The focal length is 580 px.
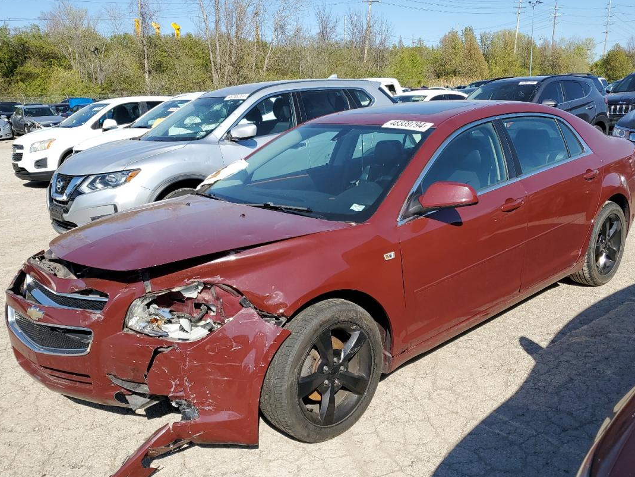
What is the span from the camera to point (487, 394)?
3503mm

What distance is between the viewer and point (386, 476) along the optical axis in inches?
111

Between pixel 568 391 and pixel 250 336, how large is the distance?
2.08 metres

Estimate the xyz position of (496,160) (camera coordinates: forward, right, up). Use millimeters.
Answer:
(3960, 1230, 531)

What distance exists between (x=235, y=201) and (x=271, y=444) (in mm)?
1528

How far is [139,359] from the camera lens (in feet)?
8.81

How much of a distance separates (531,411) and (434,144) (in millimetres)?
1683

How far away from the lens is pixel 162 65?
47278 mm

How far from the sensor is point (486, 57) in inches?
2631

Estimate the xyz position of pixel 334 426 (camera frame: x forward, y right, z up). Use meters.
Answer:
(3.08, 0.09, -1.01)

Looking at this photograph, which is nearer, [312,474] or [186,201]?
[312,474]

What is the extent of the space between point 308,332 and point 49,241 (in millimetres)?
5987

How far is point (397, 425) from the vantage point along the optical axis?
323 centimetres

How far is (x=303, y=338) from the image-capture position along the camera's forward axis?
279 centimetres

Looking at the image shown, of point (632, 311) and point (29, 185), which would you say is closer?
point (632, 311)

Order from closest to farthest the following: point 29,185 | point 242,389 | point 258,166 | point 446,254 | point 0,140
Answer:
point 242,389, point 446,254, point 258,166, point 29,185, point 0,140

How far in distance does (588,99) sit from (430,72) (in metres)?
46.8

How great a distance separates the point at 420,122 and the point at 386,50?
1643 inches

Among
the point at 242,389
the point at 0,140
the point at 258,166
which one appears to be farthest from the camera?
the point at 0,140

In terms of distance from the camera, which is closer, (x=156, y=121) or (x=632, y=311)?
(x=632, y=311)

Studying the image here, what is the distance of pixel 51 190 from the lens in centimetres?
679

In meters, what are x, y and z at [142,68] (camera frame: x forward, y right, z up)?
(44.14, -13.19, 12.86)

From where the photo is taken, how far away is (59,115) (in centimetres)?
2613
